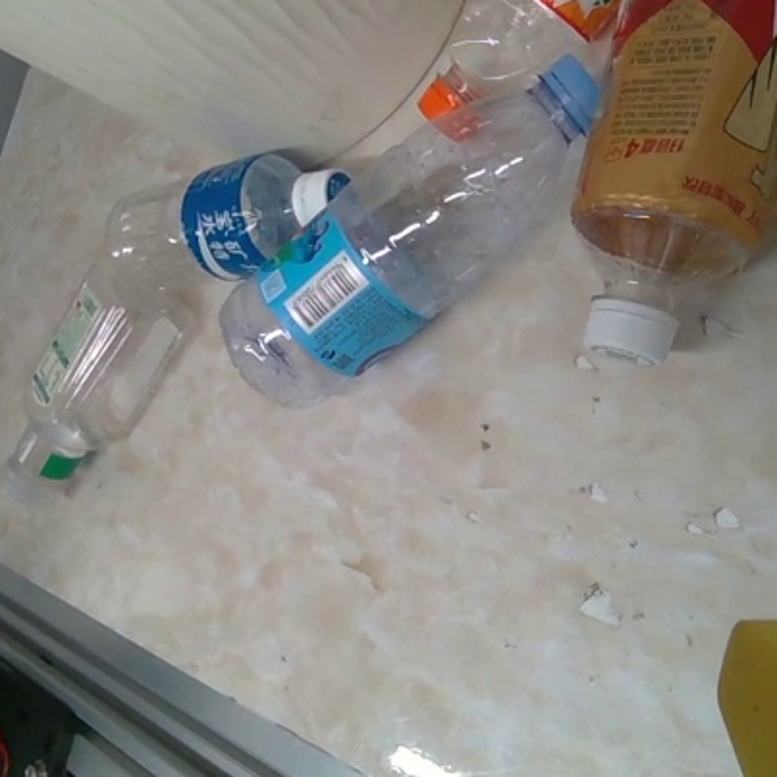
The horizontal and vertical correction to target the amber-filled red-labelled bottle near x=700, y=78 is 118 mm right and 52 mm up.
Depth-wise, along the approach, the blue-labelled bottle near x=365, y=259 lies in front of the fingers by 240 mm.
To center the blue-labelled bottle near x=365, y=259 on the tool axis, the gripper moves 9 mm right and 24 mm down.
